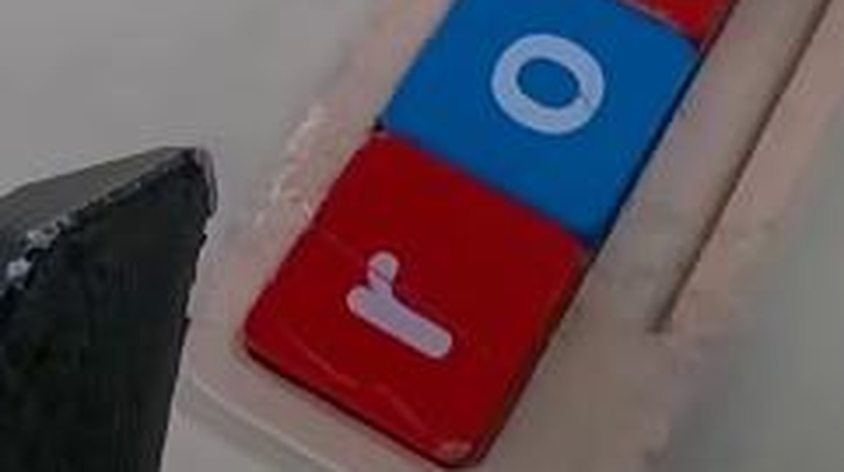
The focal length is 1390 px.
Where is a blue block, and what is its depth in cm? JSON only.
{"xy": [548, 85], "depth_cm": 17.6}
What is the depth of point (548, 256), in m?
0.167
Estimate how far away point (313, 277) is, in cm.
16.4
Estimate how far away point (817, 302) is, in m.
0.178
